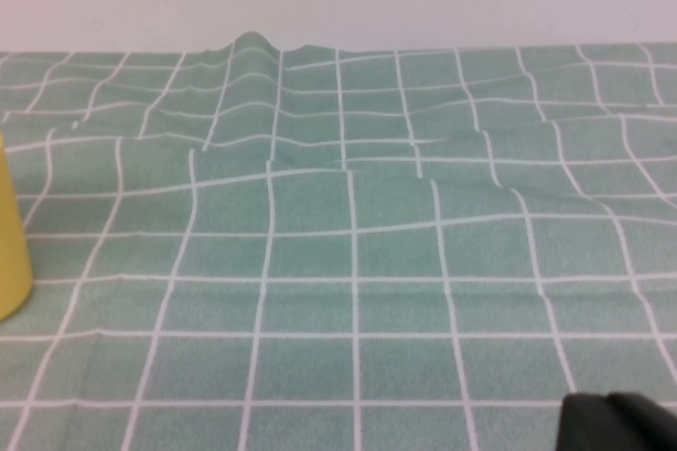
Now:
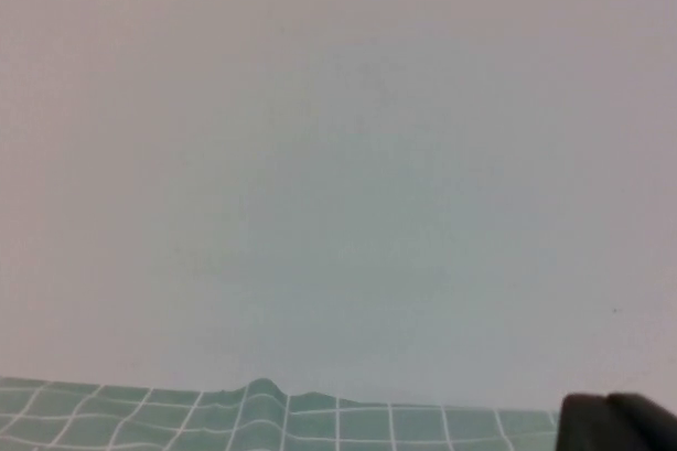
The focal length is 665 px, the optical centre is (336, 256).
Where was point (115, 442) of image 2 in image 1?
[94, 104]
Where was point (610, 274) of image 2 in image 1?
out of view
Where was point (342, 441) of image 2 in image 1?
[344, 92]
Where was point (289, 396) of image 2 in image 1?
[282, 51]
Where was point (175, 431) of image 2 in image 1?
[160, 92]
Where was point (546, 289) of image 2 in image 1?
out of view
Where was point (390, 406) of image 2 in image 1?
[397, 53]
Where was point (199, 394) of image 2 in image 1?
[181, 55]
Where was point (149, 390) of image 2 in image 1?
[125, 54]
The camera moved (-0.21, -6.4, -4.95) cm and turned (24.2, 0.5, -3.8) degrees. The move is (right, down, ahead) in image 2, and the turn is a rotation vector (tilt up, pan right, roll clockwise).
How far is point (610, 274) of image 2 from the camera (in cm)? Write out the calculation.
Same point in image 1: out of view, so can't triangulate
Depth ≈ 58.1 cm
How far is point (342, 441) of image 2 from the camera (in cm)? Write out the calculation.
Same point in image 1: (344, 92)
Lens distortion: small
Corrected for the turn = (344, 92) rotated by (-24.2, -0.5, 3.8) degrees = (339, 378)
Parallax in y = 378 - 441 = -63 px
Pixels from centre = 378 - 256 = 122 px
Depth = (focal length · move down - pixels from centre · move ahead) / parallax = (665 · (-6.4) - 122 · (-4.95)) / (-63) = (-4256 - (-603.9)) / (-63) = -3652.1 / (-63) = 58.0 cm
